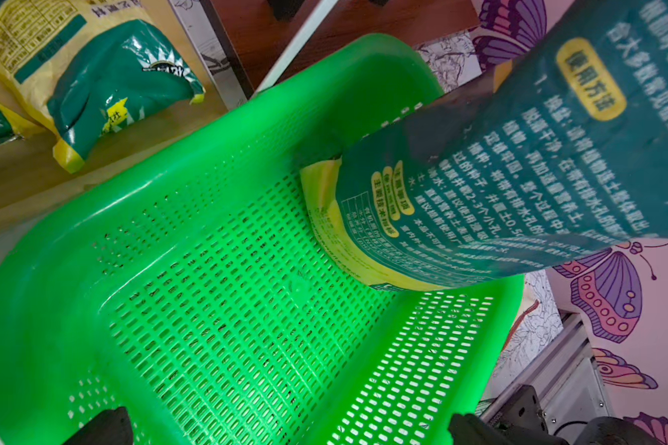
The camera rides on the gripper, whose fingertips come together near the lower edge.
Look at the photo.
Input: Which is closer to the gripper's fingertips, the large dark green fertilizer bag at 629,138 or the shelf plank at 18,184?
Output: The large dark green fertilizer bag.
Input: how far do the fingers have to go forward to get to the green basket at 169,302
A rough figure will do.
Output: About 15 cm.
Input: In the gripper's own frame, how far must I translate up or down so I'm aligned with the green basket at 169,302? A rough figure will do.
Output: Down 7 cm.
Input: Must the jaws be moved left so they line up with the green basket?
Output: Yep.
